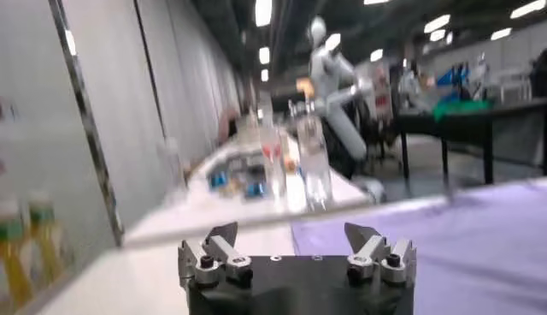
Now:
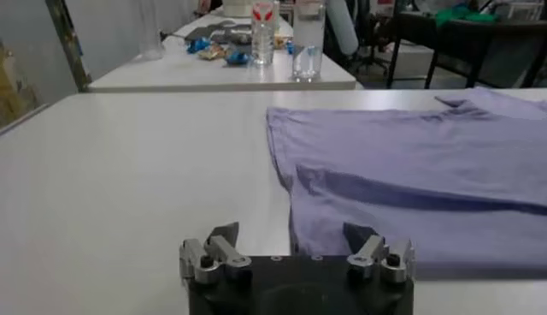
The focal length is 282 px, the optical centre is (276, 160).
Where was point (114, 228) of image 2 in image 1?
out of view
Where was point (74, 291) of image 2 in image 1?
out of view
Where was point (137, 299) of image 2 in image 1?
out of view
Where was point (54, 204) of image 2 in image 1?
out of view
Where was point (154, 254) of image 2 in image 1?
out of view
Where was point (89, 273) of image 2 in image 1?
out of view
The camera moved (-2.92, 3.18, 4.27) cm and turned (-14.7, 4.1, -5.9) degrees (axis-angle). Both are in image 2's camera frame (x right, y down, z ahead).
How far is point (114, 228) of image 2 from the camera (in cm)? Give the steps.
In image 1: out of view, so can't triangulate
Estimated depth ≈ 24.4 cm
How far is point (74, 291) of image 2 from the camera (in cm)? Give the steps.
In image 1: out of view, so can't triangulate
Estimated depth ≈ 19.3 cm
